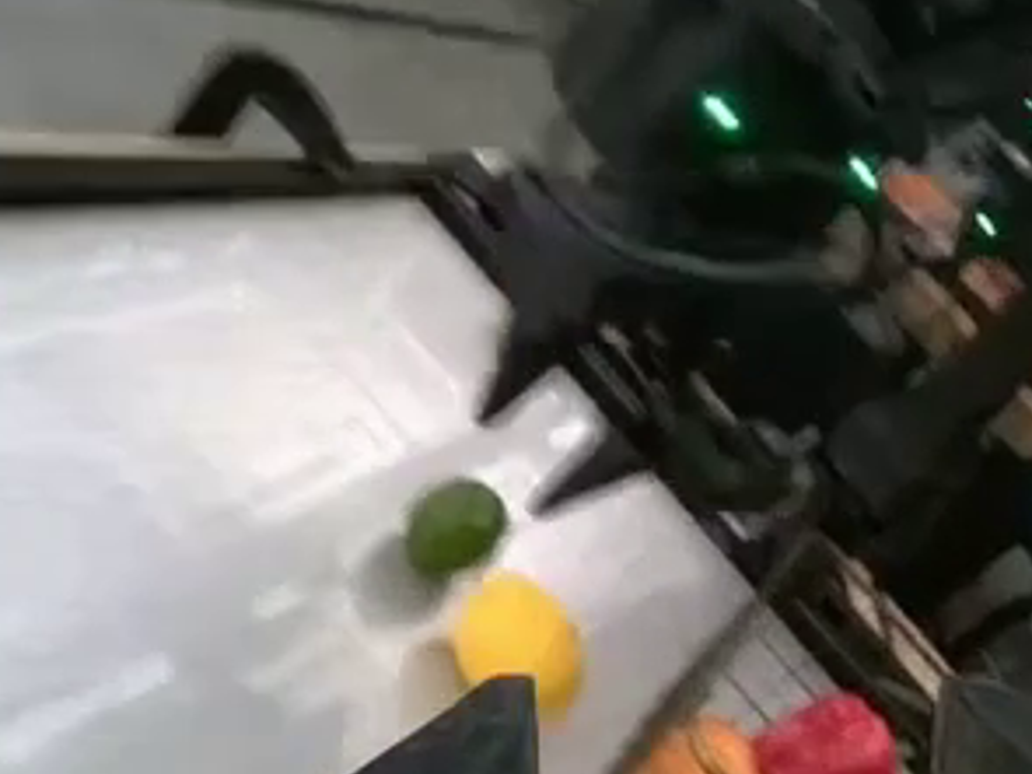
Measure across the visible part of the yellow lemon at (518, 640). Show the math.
Actual span: about 5.9 cm
Endpoints: (459, 615), (581, 667)
Span in pixels = sqrt((581 - 459)^2 + (667 - 615)^2) = 133 px
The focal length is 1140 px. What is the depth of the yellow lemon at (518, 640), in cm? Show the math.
Depth = focal length * actual span / span in pixels = 1140 * 5.9 / 133 = 50.6 cm
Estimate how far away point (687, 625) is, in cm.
68.9
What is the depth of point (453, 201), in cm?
79.1
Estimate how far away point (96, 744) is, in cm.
37.5
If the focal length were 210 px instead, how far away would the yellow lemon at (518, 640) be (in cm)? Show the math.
Depth = focal length * actual span / span in pixels = 210 * 5.9 / 133 = 9.3 cm
